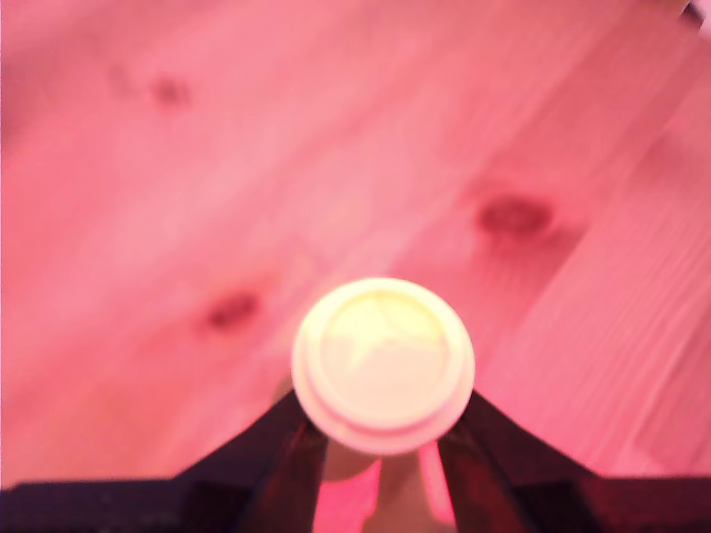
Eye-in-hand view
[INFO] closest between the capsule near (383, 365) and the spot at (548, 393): The capsule near (383, 365)
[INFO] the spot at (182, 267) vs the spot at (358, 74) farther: The spot at (358, 74)
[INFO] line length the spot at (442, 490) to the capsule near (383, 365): 72 millimetres
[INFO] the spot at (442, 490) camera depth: 146 millimetres
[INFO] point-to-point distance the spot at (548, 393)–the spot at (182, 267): 126 millimetres
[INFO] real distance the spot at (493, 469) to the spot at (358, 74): 174 millimetres
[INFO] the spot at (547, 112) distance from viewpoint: 209 millimetres
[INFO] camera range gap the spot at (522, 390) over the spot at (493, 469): 77 millimetres
